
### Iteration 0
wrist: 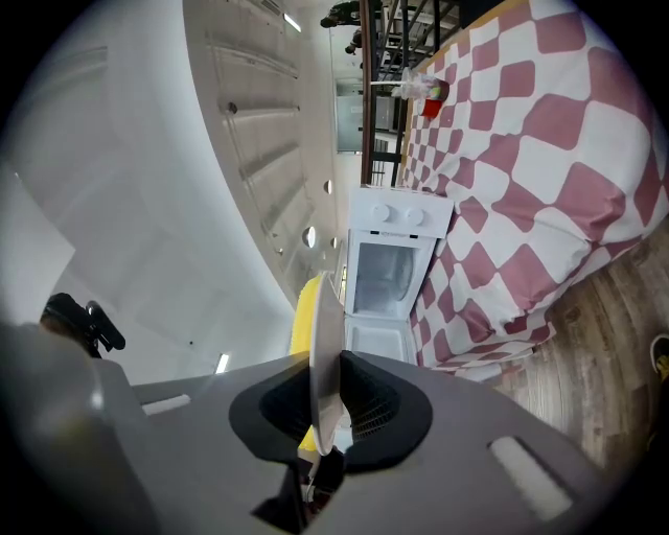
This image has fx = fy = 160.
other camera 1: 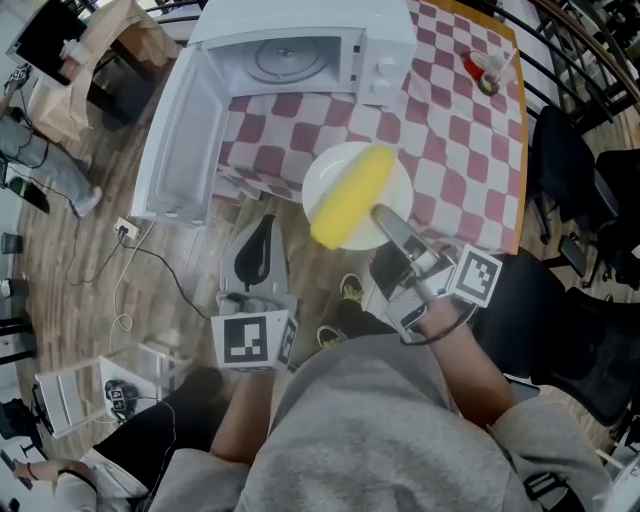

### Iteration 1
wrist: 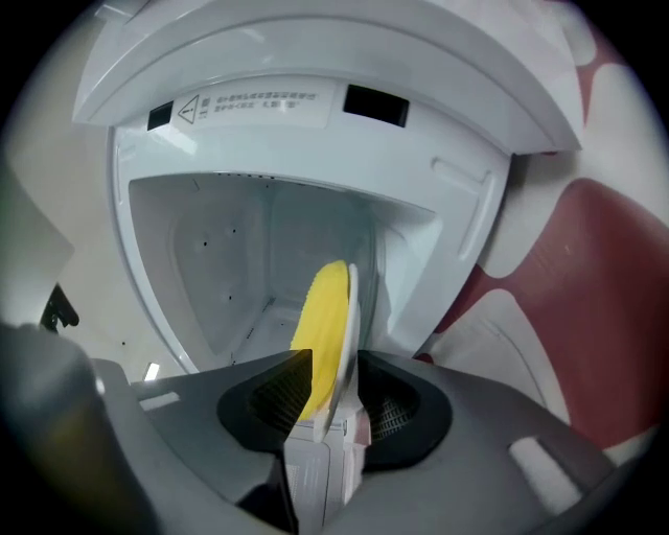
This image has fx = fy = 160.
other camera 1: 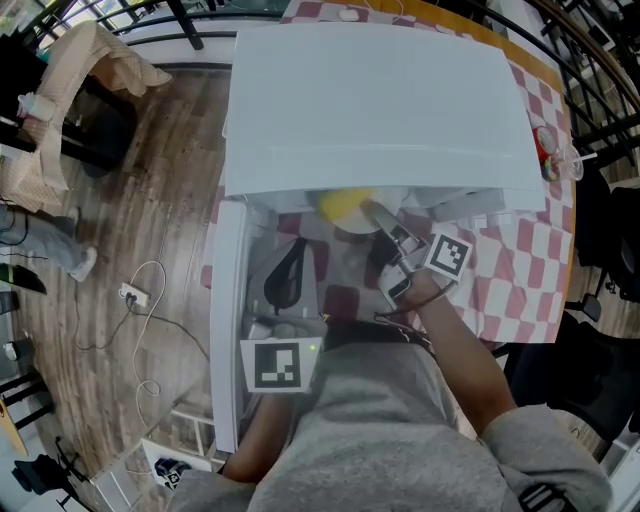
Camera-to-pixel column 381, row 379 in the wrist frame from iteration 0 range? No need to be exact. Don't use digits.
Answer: seven centimetres
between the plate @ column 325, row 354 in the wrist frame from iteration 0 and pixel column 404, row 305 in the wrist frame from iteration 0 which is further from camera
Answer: pixel column 404, row 305 in the wrist frame from iteration 0
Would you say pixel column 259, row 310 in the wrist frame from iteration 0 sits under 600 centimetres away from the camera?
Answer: yes
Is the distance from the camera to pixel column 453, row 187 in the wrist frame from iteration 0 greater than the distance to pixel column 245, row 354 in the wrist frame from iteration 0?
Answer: no
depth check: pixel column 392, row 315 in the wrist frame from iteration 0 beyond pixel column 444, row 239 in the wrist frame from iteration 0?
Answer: yes
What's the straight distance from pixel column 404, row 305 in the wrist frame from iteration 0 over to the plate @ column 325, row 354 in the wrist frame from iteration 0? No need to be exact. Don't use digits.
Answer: fifty centimetres
